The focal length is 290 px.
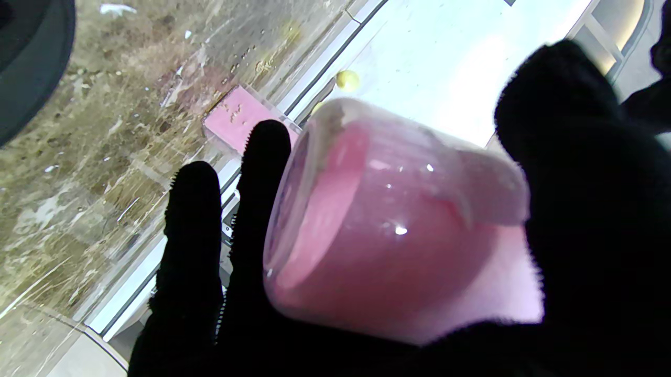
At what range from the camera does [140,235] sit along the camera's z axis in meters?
0.34

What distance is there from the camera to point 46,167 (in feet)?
0.42

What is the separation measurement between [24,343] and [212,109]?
0.27 metres

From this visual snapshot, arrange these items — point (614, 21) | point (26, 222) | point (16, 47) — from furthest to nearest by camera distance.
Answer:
point (614, 21), point (26, 222), point (16, 47)

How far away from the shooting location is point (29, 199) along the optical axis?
0.430 ft

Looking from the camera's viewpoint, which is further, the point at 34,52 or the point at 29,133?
the point at 29,133

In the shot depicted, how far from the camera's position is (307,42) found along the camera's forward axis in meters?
0.38

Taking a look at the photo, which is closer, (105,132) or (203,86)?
(105,132)

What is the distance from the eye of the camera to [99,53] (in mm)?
110

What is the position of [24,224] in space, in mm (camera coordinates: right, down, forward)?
(-152, 19, 142)

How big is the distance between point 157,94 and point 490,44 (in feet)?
1.95

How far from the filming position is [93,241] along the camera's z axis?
9.02 inches

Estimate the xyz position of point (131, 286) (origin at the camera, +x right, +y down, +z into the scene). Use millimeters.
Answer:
(-309, 157, 452)

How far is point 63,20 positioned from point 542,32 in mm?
729

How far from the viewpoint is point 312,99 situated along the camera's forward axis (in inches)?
20.46

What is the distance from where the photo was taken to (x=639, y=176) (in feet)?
0.14

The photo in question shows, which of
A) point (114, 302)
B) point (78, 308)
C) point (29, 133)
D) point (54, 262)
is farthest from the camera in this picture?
point (114, 302)

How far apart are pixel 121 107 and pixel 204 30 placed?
0.201ft

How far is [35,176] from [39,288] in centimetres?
13.4

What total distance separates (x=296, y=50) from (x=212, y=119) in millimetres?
170

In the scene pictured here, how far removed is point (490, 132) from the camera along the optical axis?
534 mm

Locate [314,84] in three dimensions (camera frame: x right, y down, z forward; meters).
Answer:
(-0.021, -0.189, 0.522)

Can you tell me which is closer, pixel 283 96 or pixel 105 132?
pixel 105 132
